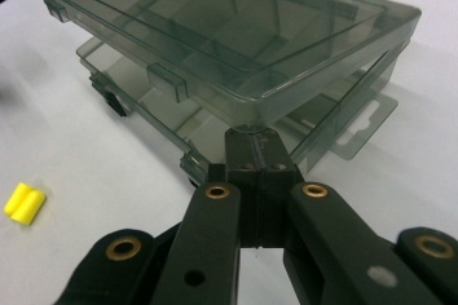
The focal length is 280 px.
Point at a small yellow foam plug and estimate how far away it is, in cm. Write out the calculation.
Position in the image: (26, 200)
Edges: (11, 196), (37, 211)
Size in the image = sqrt((37 - 11)**2 + (211 - 196)**2) = 30 px
Physical size ~ 2.2 cm
Depth = focal length * physical size / size in the image = 280 * 2.2 / 30 = 20.5 cm
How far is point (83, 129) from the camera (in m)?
0.234
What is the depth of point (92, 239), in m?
0.179
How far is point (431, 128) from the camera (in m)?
0.162
